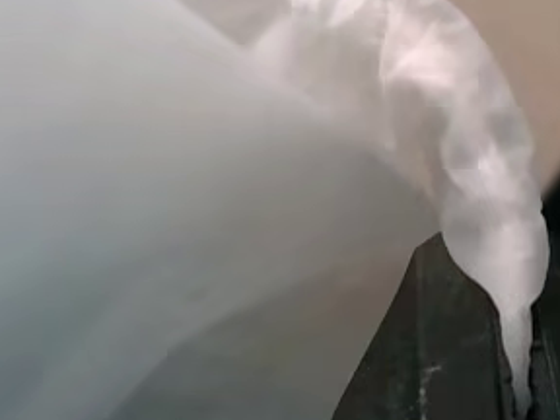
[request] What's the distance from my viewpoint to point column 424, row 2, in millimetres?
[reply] The depth is 77 millimetres.
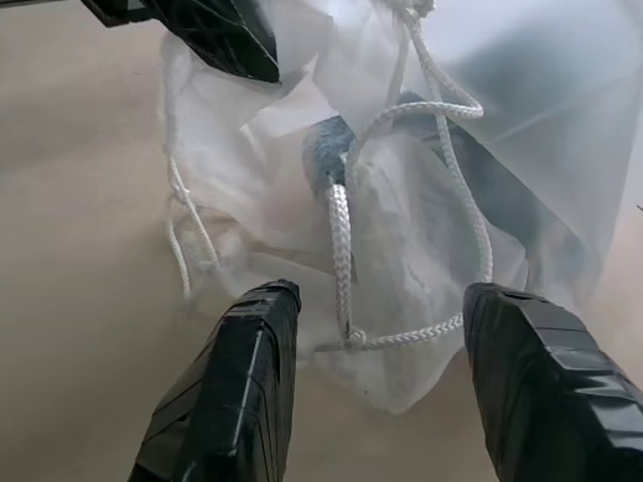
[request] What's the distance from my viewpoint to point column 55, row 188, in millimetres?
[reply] The depth is 243 millimetres.
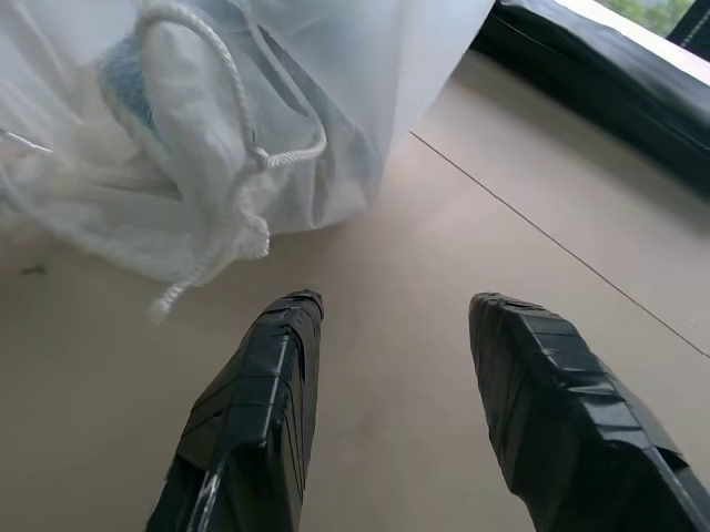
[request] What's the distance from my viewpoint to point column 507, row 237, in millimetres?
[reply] The depth is 236 millimetres.
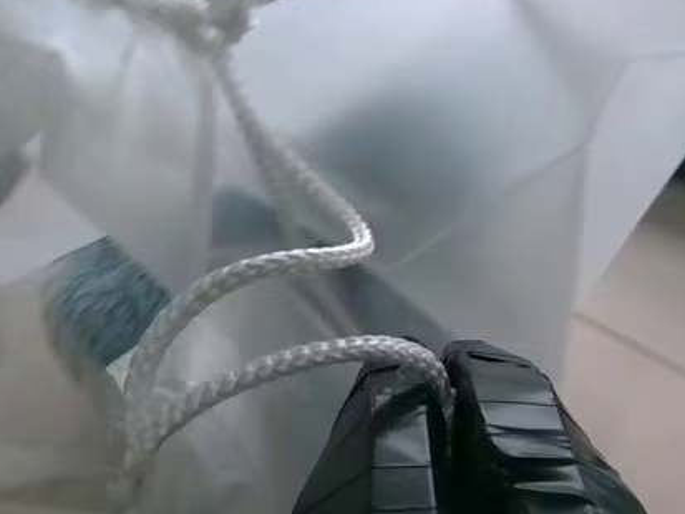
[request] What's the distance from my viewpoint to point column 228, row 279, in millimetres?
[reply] The depth is 87 millimetres.
